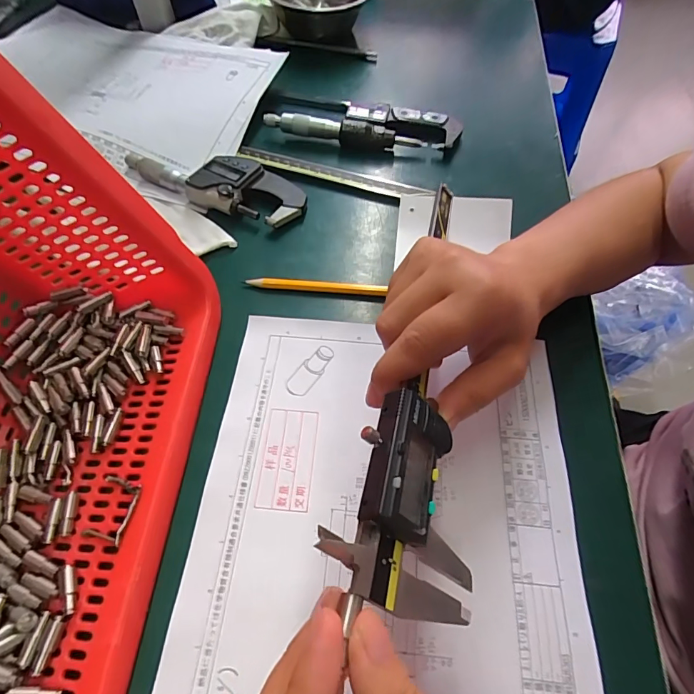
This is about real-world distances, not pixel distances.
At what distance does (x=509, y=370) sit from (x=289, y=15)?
0.434 m

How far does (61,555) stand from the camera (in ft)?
0.742

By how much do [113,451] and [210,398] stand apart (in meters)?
0.063

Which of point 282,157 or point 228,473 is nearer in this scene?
point 228,473

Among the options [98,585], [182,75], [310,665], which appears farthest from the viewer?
[182,75]

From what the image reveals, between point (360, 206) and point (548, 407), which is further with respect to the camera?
point (360, 206)

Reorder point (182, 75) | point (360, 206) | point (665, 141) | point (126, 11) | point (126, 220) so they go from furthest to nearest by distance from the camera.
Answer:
point (665, 141) > point (126, 11) > point (182, 75) > point (360, 206) > point (126, 220)

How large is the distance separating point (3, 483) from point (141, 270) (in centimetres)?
14.5

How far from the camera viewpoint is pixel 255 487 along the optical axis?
0.250 metres

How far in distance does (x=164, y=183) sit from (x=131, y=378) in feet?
0.606

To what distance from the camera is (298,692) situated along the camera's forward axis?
0.391ft

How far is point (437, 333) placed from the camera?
0.622 ft

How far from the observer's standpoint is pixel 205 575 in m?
0.227

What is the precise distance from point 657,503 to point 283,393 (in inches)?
10.68

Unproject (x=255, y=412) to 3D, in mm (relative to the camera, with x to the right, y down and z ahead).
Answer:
(-59, 42, 272)

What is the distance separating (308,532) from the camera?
0.237 meters

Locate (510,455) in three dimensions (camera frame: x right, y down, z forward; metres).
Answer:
(0.099, 0.066, 0.256)

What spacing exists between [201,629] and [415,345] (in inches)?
7.05

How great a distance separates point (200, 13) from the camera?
1.551ft

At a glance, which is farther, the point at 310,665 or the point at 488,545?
the point at 488,545

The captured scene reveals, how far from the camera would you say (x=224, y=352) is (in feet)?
0.985

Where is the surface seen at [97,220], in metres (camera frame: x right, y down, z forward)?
(-0.142, -0.072, 0.242)

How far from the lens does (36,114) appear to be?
0.647ft
